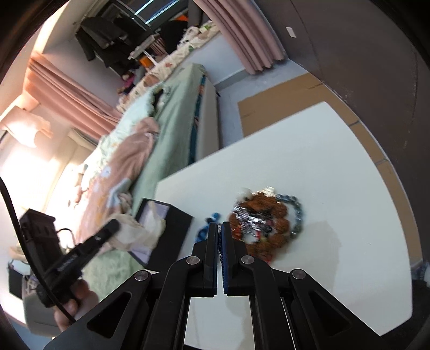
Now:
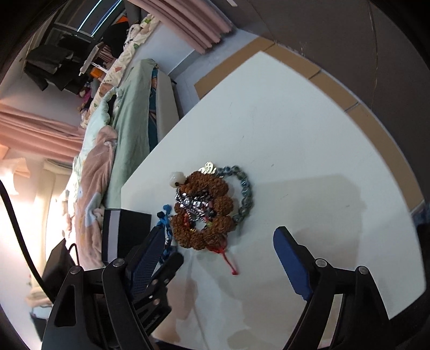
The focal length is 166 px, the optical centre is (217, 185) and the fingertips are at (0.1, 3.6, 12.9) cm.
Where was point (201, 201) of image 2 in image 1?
[258, 218]
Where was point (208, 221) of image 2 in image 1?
[262, 236]
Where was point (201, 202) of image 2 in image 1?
[258, 218]
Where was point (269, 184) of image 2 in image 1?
[318, 218]
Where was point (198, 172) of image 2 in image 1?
[262, 194]
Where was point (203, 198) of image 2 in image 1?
[260, 216]
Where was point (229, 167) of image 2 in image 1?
[288, 196]
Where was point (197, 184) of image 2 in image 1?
[262, 204]
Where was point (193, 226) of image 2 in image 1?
[242, 238]
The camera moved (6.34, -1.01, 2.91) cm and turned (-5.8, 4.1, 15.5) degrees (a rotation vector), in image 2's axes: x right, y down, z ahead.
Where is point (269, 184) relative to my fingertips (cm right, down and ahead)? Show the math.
Same point in image 1: (318, 218)
Lens distortion: too large to triangulate
Depth by eye ≈ 15.3 cm
Right of the camera = (x − centre x) × depth ÷ focal length = (269 − 217) × 15.3 ÷ 166 = 4.8 cm
Down from the camera = (y − centre y) × depth ÷ focal length = (184 − 185) × 15.3 ÷ 166 = -0.1 cm
Offset = (right, down, depth) − fingertips = (4.8, -0.1, 15.3) − (0.1, 3.6, 12.9) = (4.7, -3.7, 2.4) cm
Would closing now pinch that exact spot? no
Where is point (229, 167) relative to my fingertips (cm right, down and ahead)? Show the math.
Same point in image 1: (288, 196)
Lens distortion: too large to triangulate
Depth by eye ≈ 18.3 cm
Right of the camera = (x − centre x) × depth ÷ focal length = (229 − 217) × 18.3 ÷ 166 = 1.3 cm
Down from the camera = (y − centre y) × depth ÷ focal length = (167 − 185) × 18.3 ÷ 166 = -2.0 cm
Offset = (right, down, depth) − fingertips = (1.3, -2.0, 18.3) − (0.1, 3.6, 12.9) = (1.2, -5.6, 5.4) cm
Would closing now pinch that exact spot? no
